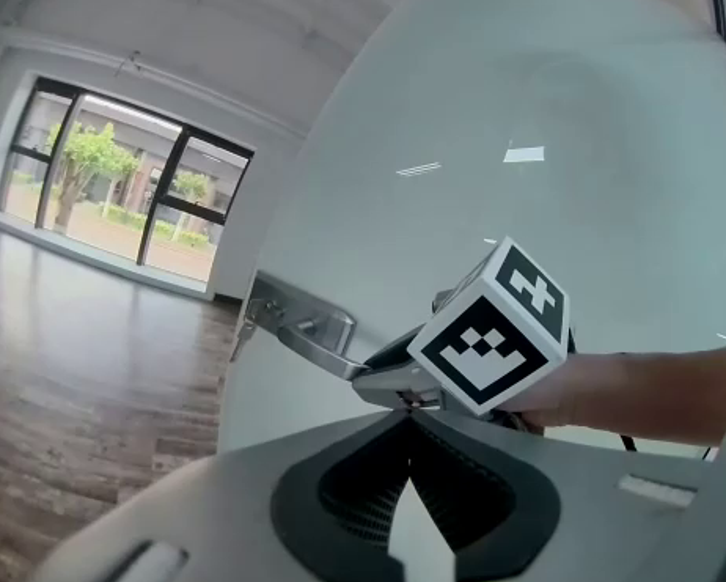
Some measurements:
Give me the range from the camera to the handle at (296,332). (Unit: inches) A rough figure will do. 10 in
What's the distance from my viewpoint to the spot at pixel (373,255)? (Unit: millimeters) 301 mm
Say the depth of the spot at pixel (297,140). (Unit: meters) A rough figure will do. 2.40 m
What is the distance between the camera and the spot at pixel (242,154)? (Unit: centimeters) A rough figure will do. 236 cm
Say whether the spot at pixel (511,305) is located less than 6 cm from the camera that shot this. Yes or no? no
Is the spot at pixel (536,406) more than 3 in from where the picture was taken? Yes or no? yes
